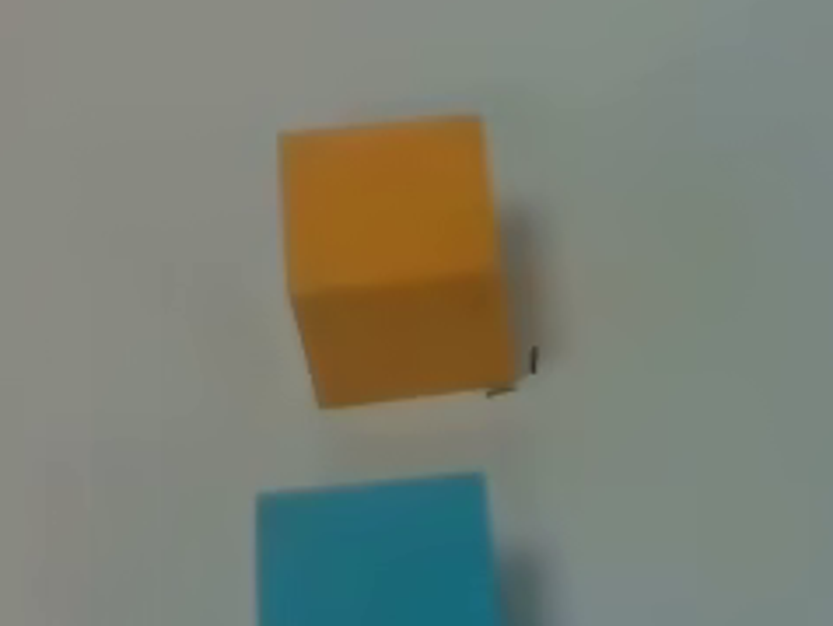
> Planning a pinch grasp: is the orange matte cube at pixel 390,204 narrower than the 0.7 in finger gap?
No.
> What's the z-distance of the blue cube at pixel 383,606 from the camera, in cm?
I'd estimate 36.2 cm.
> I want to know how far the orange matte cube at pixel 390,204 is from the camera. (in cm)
The camera is 41.0 cm from the orange matte cube at pixel 390,204.
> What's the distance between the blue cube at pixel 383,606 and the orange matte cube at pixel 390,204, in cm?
They're about 8.8 cm apart.
